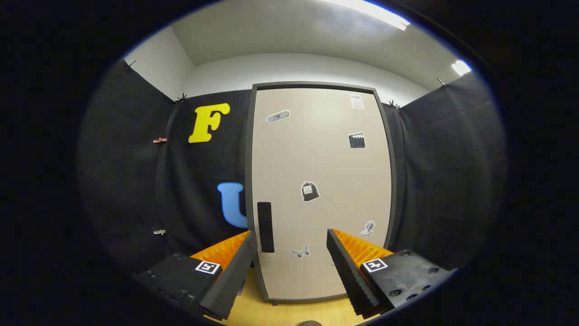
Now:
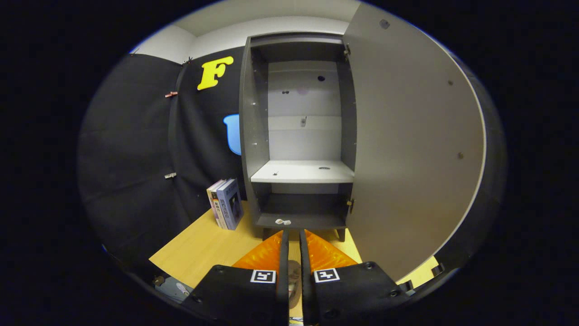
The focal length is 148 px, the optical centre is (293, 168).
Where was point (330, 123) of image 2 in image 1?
hidden
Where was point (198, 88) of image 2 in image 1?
[189, 140]
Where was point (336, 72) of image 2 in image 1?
hidden
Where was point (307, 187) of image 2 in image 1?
hidden
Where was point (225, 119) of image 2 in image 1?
[219, 186]
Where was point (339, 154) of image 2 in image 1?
hidden
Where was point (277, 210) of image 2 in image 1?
hidden
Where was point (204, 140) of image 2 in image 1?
[194, 203]
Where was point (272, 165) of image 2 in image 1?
hidden
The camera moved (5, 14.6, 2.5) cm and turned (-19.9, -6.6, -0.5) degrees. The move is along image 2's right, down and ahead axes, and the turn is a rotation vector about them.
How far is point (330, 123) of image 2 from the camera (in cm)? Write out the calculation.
Same point in image 1: hidden, so can't triangulate
Depth: about 63.3 cm
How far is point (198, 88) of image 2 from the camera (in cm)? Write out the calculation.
Same point in image 1: (189, 140)
Lens distortion: too large to triangulate
Depth: about 64.1 cm
